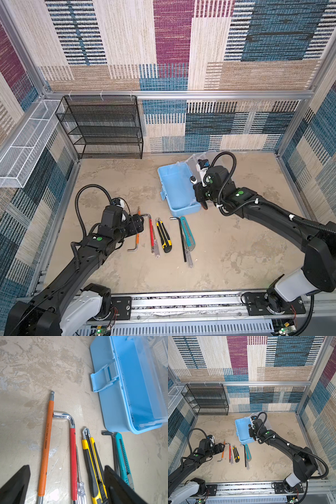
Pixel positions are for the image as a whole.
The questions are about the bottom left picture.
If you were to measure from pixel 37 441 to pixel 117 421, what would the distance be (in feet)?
0.59

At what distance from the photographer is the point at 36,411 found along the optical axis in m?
0.17

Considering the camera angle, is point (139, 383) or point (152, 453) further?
point (152, 453)

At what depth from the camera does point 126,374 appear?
359 millimetres

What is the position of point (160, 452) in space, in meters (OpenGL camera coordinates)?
(0.285, -0.116, -0.431)

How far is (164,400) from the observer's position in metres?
0.26

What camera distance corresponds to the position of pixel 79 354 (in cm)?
26.1

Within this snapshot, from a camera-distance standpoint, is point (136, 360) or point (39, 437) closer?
point (39, 437)

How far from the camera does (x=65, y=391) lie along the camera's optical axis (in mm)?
215

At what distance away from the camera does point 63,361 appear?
0.23 metres

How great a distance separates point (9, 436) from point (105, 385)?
0.23 m

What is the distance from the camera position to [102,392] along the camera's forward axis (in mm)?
264

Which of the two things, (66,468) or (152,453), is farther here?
(152,453)

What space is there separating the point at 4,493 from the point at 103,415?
0.807ft

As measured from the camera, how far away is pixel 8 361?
150mm

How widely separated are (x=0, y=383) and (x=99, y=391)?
23.0cm

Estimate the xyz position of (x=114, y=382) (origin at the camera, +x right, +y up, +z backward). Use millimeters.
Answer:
(68, 82, -234)
